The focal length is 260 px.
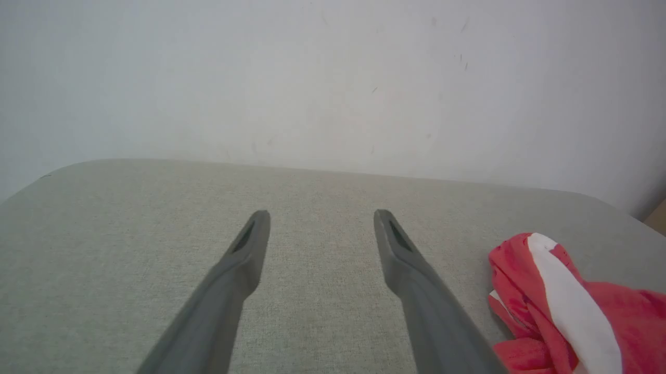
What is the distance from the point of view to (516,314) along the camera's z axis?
0.18 meters

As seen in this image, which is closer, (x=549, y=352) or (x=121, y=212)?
(x=549, y=352)

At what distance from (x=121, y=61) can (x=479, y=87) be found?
0.69m

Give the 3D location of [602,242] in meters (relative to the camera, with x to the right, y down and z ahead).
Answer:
(0.378, 0.088, 0.336)

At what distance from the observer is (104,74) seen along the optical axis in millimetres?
445

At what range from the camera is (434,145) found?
603 mm

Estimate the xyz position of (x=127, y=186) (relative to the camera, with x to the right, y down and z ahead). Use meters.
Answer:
(-0.257, 0.008, 0.319)

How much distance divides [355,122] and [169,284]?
0.44m

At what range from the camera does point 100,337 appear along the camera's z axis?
164 mm

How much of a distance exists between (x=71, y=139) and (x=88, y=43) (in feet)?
0.68

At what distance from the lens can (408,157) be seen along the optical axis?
24.09 inches

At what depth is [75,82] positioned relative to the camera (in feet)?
1.46

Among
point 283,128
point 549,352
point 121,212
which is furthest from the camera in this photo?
point 283,128

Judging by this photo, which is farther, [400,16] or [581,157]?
[581,157]

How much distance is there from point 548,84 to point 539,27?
133mm

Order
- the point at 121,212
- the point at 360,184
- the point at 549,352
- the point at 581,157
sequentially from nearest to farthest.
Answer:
the point at 549,352 < the point at 121,212 < the point at 360,184 < the point at 581,157

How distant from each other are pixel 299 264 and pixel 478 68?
534 millimetres

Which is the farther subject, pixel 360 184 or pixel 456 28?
pixel 456 28

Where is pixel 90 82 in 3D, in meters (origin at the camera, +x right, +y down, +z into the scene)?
(-0.438, -0.178, 0.450)

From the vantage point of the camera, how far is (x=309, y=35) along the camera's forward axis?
0.45m

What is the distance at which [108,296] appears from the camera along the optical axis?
0.19 meters

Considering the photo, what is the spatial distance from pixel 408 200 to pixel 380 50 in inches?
11.69

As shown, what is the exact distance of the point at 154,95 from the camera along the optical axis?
1.561ft
